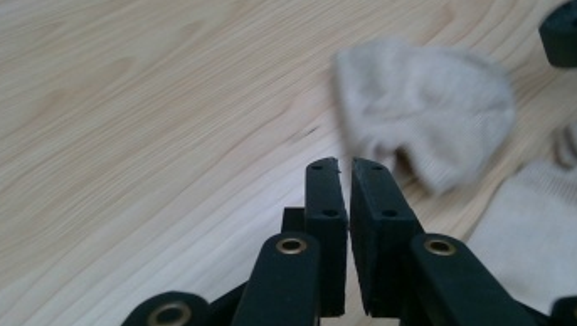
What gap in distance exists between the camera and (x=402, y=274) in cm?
7.5

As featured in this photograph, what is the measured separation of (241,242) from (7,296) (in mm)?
94

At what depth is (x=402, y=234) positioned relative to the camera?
7.5 centimetres

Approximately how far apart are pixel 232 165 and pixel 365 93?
0.082 meters

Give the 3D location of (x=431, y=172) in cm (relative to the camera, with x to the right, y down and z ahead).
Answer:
(6.7, 0.4, 16.7)

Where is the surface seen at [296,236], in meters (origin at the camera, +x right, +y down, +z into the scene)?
(0.002, 0.015, 0.075)

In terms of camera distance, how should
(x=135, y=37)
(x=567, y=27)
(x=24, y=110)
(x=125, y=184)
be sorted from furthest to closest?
(x=135, y=37) > (x=24, y=110) > (x=125, y=184) > (x=567, y=27)

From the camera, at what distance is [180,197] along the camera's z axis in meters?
0.171

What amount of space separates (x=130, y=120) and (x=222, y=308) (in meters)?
0.158

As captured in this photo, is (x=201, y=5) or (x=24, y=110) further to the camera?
(x=201, y=5)

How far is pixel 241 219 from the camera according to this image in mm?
163

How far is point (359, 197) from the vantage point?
0.300 feet

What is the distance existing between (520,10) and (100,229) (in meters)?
0.276

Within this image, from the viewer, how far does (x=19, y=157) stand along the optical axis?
0.188 m

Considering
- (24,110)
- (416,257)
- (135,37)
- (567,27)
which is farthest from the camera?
(135,37)

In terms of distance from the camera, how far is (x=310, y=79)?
20.7 cm

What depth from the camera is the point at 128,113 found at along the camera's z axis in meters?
0.200

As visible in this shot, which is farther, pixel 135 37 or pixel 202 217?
pixel 135 37

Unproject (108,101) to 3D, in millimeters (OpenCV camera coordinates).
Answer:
(-98, -34, 206)

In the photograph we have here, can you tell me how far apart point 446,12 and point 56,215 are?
249 mm

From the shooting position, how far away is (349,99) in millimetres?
195

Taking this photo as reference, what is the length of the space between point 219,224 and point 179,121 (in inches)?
2.55
